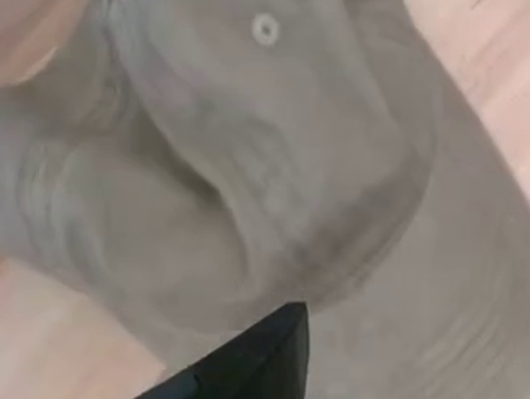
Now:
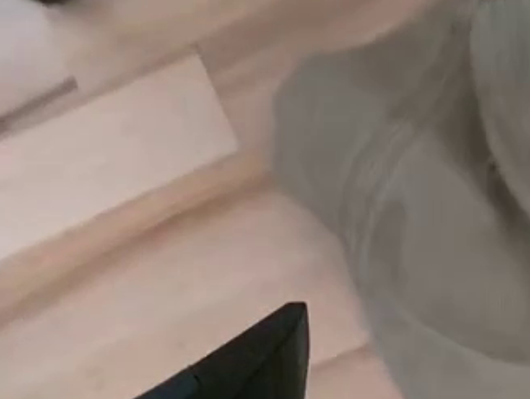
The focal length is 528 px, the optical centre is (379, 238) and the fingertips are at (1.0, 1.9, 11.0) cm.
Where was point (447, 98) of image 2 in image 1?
[128, 102]
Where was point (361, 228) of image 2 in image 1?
[59, 258]
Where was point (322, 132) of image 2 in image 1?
out of view
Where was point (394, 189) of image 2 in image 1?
[62, 207]
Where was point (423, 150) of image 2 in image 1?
[88, 160]
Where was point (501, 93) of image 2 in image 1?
[142, 76]
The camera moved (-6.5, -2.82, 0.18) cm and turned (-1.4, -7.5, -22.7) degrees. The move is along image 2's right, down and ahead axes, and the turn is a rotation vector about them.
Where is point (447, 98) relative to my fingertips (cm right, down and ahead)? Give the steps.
Match in image 1: (128, 102)
Lens distortion: small
Without the rotation = (128, 102) rotated by (1.4, 7.5, 22.7) degrees = (275, 24)
Disparity in x = 275 - 447 = -172 px
Pixels from centre = 275 - 379 = -104 px
Depth = (focal length × move right - pixels from centre × move ahead) / disparity = (528 × (-6.5) - (-104) × 0.18) / (-172) = (-3432 - (-18.72)) / (-172) = -3413.28 / (-172) = 19.8 cm
Right of the camera = (x - centre x) × depth / focal length = (447 - 379) × 19.8 / 528 = 2.6 cm
Down from the camera = (y - centre y) × depth / focal length = (98 - 238) × 19.8 / 528 = -5.2 cm
Offset = (right, down, depth) - fingertips = (2.6, -5.2, 19.8) - (1.0, 1.9, 11.0) = (1.6, -7.1, 8.8) cm
If I closed now, would that point be between the fingertips? no
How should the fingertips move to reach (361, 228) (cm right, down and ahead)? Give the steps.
Match in image 1: (59, 258)
Lens distortion: small
Without the rotation = (59, 258) rotated by (1.4, 7.5, 22.7) degrees = (163, 140)
Disparity in x = 163 - 361 = -198 px
Pixels from centre = 163 - 379 = -216 px
Depth = (focal length × move right - pixels from centre × move ahead) / disparity = (528 × (-6.5) - (-216) × 0.18) / (-198) = (-3432 - (-38.88)) / (-198) = -3393.12 / (-198) = 17.1 cm
Right of the camera = (x - centre x) × depth / focal length = (361 - 379) × 17.1 / 528 = -0.6 cm
Down from the camera = (y - centre y) × depth / focal length = (228 - 238) × 17.1 / 528 = -0.3 cm
Offset = (right, down, depth) - fingertips = (-0.6, -0.3, 17.1) - (1.0, 1.9, 11.0) = (-1.6, -2.2, 6.1) cm
If I closed now, would that point be between the fingertips? no
